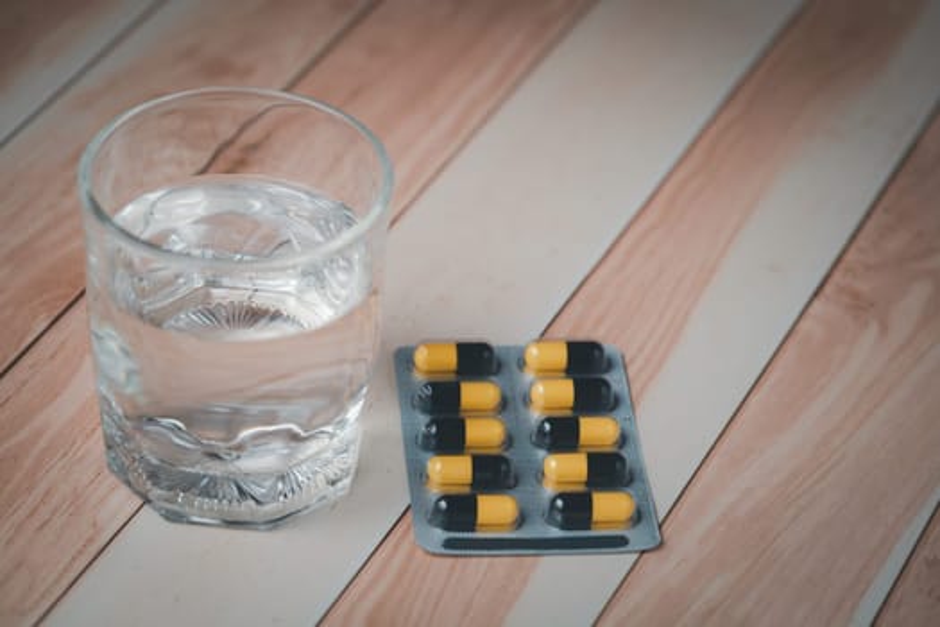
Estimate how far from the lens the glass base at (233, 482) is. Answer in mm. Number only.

512

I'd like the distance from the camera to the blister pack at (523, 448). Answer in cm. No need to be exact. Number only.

54

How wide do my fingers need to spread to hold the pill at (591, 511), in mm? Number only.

8

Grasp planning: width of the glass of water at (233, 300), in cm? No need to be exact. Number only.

7

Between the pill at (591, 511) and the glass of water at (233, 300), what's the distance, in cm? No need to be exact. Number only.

10

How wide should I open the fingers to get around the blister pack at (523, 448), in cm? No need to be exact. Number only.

6

